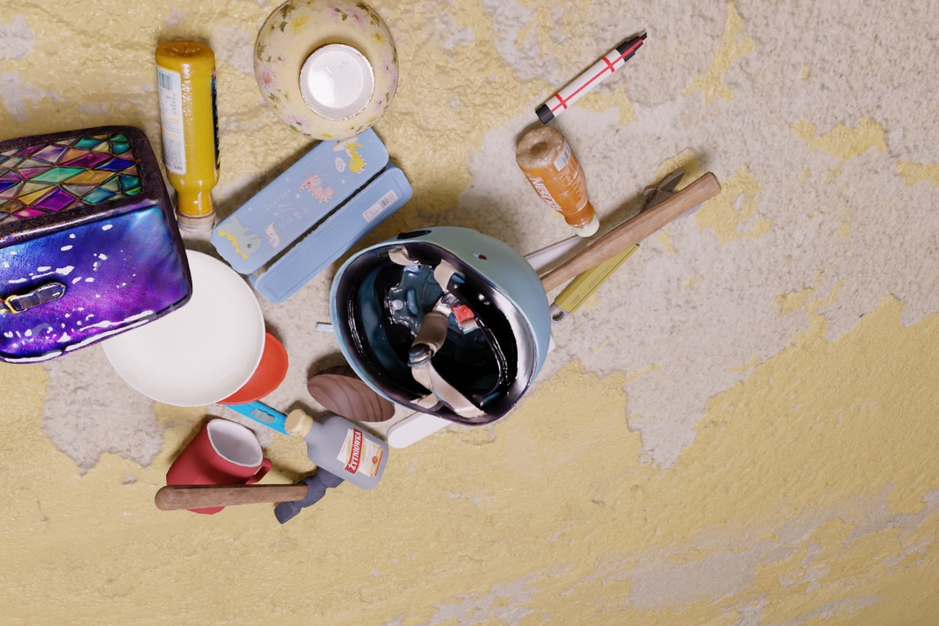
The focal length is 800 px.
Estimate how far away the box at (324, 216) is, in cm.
86.2
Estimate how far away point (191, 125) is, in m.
0.759
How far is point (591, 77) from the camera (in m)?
0.876
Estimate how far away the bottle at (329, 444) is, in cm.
108.5
